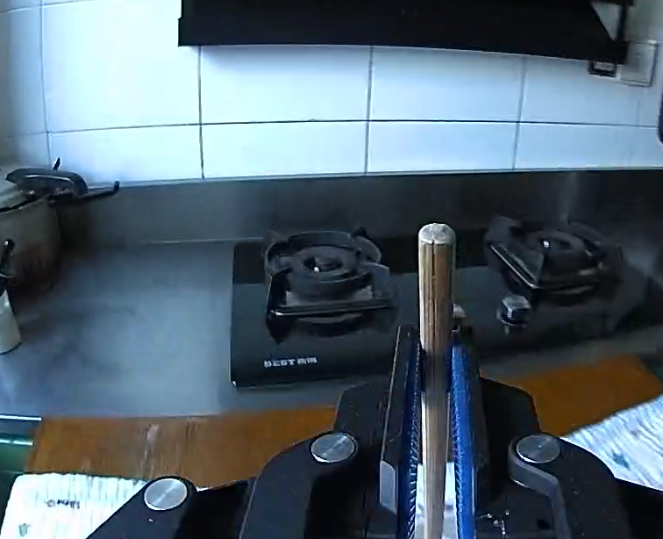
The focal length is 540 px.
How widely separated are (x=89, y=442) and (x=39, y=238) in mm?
463

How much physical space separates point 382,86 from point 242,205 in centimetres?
36.1

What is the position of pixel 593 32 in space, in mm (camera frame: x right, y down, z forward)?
(530, -487, 944)

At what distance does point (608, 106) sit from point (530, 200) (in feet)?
0.970

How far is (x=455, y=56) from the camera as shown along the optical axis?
0.998 m

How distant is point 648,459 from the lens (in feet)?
1.629

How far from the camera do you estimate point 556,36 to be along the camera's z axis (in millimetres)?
941

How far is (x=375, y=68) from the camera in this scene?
99.4cm

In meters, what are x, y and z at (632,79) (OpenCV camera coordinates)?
(0.690, -0.436, 1.056)

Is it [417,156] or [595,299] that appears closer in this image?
[595,299]

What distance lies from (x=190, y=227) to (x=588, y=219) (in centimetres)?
88.9

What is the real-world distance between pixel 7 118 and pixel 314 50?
651 mm

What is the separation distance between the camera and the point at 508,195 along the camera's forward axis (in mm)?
1121

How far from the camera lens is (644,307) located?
816 millimetres

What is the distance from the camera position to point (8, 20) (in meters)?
0.848

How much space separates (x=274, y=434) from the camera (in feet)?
1.946

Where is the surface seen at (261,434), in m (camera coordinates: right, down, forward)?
(-0.083, 0.186, 0.592)

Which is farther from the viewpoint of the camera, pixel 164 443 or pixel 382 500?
pixel 164 443

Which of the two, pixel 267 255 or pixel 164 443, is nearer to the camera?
pixel 164 443

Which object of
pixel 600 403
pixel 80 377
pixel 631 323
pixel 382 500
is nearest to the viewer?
pixel 382 500

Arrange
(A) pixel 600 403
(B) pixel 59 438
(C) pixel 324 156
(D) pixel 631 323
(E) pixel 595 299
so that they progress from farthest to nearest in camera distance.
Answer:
(C) pixel 324 156 → (E) pixel 595 299 → (D) pixel 631 323 → (A) pixel 600 403 → (B) pixel 59 438

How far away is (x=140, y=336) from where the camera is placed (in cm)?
77.8

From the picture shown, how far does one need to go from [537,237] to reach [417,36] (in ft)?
1.436
